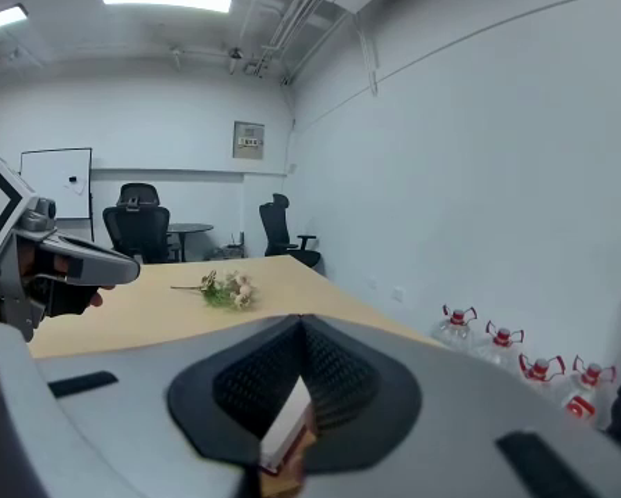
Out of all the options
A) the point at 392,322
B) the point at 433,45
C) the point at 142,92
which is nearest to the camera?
the point at 392,322

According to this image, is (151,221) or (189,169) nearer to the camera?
(151,221)

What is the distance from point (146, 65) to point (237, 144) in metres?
1.800

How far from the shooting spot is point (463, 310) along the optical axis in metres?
1.090

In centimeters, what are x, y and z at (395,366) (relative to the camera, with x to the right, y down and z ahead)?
(3.3, 4.7, 7.6)

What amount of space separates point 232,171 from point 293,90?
1.625 metres

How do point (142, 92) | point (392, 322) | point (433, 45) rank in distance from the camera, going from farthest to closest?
point (142, 92) > point (433, 45) > point (392, 322)

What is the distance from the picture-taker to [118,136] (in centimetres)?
183.1

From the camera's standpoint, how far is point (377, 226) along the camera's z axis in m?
1.661

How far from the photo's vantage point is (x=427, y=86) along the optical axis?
1033 mm

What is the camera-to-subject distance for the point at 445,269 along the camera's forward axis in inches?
46.55

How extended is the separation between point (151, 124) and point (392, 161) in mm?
2929

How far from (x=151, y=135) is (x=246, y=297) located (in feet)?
9.281

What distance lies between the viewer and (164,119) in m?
2.050

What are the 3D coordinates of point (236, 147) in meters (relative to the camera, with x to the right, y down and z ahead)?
(-1.048, -1.404, 2.596)

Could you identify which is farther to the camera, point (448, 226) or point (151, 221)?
point (151, 221)

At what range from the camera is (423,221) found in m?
1.282

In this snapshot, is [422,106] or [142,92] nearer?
[422,106]

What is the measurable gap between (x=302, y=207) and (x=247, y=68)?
7.183ft

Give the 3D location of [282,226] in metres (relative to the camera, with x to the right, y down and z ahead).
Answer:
(-0.332, -0.257, 2.416)

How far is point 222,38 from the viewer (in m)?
1.701

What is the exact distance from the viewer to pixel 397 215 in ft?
4.822

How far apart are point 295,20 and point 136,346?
284.1 cm
